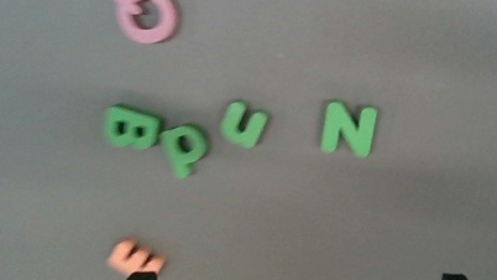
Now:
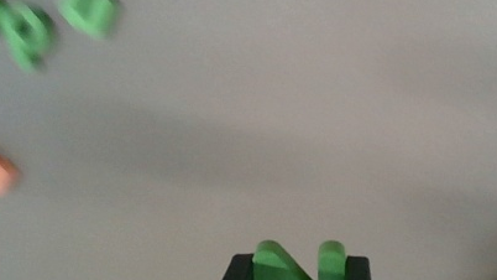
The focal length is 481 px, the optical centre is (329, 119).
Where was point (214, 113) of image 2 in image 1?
[353, 204]
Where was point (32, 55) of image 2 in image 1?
[190, 164]
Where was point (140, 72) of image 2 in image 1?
[287, 173]
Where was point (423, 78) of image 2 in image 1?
out of view
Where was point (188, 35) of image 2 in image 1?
[332, 141]
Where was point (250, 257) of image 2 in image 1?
on the gripper
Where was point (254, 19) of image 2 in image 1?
[392, 126]
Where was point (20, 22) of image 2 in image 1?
[179, 137]
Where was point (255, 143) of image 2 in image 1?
[389, 227]
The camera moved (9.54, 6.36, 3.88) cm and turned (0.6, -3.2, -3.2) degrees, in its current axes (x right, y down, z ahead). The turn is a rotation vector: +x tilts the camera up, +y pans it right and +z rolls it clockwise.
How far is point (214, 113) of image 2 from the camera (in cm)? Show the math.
Match in image 1: (353, 204)
Lens distortion: small
With the camera's turn undone = (353, 204) rotated by (-0.6, 3.2, 3.2) degrees = (375, 212)
Parallax in x = 375 − 214 = 161 px
Pixels from centre = 375 − 329 = 46 px
Depth = (focal length × move right − pixels from centre × move ahead) / parallax = (481 × 9.54 − 46 × 3.88) / 161 = (4588.74 − 178.48) / 161 = 4410.26 / 161 = 27.4 cm
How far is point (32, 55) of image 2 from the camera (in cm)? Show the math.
Match in image 1: (190, 164)
Lens distortion: small
With the camera's turn undone = (190, 164) rotated by (-0.6, 3.2, 3.2) degrees = (216, 161)
Parallax in x = 216 − 32 = 184 px
Pixels from centre = 216 − 329 = -113 px
Depth = (focal length × move right − pixels from centre × move ahead) / parallax = (481 × 9.54 − (-113) × 3.88) / 184 = (4588.74 − (-438.44)) / 184 = 5027.18 / 184 = 27.3 cm
